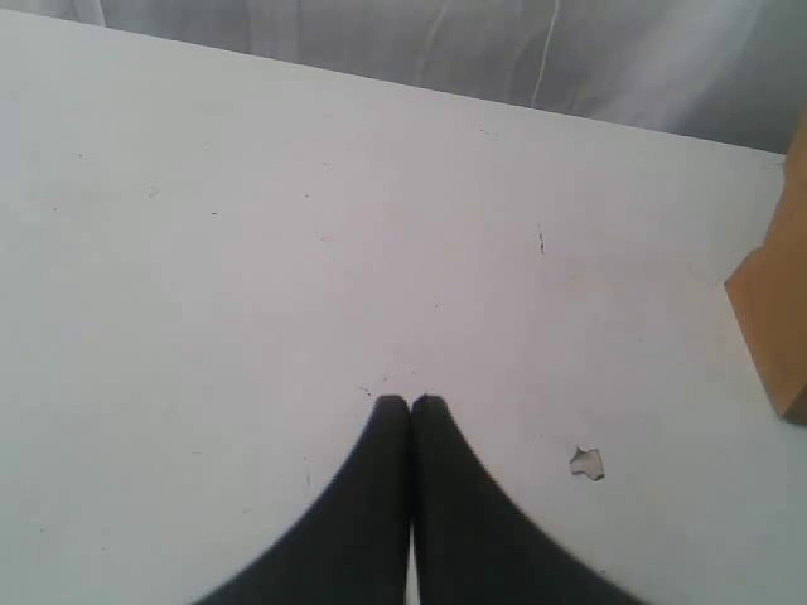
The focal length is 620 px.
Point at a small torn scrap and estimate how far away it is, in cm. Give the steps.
Pixel: (586, 464)
Opposite edges: (569, 461), (603, 466)
Apparent span = √((603 - 569)² + (466 - 461)²) = 34 px
Actual span ≈ 2.0 cm
Depth = focal length × actual span / apparent span = 620 × 2.0 / 34 = 36.5 cm
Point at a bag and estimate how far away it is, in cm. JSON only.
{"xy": [769, 328], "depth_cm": 44.1}
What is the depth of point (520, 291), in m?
0.480
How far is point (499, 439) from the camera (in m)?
0.374
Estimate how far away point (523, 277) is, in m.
0.494
